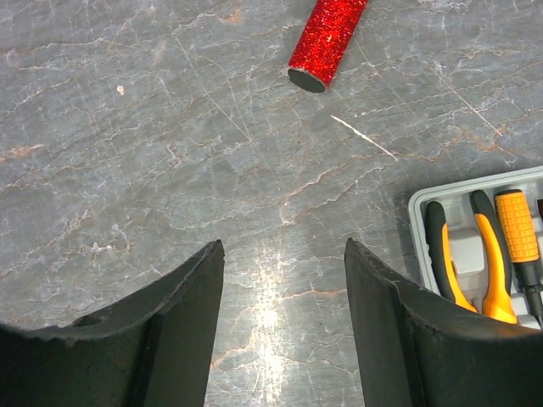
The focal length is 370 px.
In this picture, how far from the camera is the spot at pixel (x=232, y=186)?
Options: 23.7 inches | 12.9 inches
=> 12.9 inches
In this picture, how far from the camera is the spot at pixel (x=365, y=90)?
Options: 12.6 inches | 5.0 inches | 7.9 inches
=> 12.6 inches
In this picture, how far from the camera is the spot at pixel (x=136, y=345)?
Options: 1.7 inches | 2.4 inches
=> 2.4 inches
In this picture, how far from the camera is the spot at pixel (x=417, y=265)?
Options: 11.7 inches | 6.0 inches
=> 11.7 inches
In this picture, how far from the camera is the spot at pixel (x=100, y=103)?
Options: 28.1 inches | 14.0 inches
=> 14.0 inches
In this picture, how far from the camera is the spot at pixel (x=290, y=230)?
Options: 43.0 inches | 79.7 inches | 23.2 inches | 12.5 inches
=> 12.5 inches
